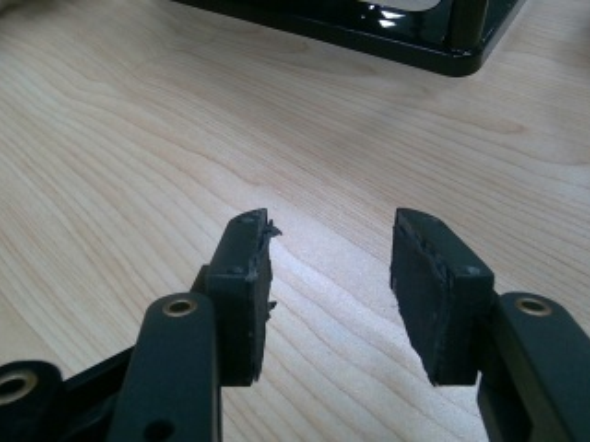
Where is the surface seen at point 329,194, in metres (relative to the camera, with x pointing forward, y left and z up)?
(0.186, -0.016, 0.012)

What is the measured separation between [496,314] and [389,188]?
0.384 ft

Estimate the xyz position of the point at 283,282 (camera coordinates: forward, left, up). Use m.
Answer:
(0.167, 0.005, -0.026)

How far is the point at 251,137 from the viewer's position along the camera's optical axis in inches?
8.50

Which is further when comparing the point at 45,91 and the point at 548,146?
the point at 45,91

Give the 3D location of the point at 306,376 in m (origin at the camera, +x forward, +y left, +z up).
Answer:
(0.146, -0.005, -0.057)

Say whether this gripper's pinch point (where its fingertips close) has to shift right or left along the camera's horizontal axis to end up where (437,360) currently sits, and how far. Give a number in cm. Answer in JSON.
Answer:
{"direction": "right", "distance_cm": 1.7}

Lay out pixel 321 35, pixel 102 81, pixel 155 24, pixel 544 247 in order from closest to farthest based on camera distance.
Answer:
pixel 544 247, pixel 321 35, pixel 102 81, pixel 155 24

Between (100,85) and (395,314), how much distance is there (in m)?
0.241

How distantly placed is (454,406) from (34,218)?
0.220 metres

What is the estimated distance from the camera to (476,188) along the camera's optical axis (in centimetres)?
17.3

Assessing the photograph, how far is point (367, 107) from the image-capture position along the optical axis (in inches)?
8.29

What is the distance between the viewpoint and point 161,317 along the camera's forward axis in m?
0.068

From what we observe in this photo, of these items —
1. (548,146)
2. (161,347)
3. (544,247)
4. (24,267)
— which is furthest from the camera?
(24,267)

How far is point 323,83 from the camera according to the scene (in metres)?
0.227

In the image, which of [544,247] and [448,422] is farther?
[544,247]

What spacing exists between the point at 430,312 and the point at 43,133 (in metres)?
0.266

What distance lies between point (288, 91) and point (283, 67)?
0.074ft

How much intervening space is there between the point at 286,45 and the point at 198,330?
228 millimetres

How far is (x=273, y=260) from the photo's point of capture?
0.174 m

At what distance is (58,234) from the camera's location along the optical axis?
206 mm

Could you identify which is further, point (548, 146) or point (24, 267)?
point (24, 267)

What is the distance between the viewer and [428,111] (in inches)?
7.92

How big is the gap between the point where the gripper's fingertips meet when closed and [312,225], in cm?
6.8

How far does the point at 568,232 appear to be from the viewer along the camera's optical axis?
15.5cm

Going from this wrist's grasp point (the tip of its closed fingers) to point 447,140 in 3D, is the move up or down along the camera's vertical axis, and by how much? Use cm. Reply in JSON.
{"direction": "up", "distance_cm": 4.7}

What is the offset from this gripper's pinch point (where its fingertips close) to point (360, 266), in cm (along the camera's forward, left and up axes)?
(5.3, -1.7, -1.0)
